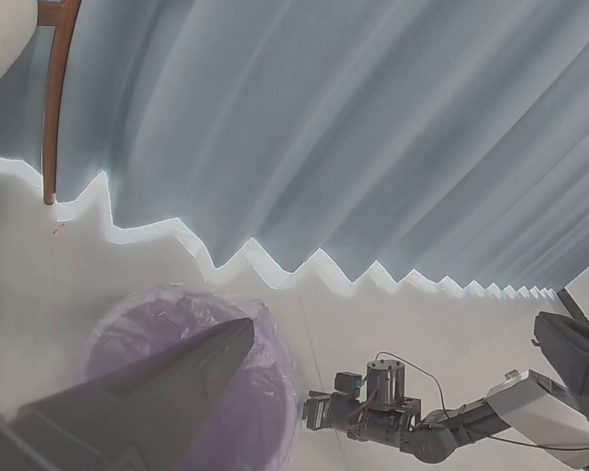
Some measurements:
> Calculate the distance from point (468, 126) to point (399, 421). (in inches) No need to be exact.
Roughly 22 inches
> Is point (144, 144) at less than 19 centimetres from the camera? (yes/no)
No
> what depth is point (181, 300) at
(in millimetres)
Roughly 363 millimetres
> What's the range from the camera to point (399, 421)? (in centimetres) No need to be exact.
Roughly 39 centimetres
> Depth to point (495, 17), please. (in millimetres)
Roughly 326 millimetres
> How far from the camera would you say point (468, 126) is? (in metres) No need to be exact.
Roughly 0.54 metres
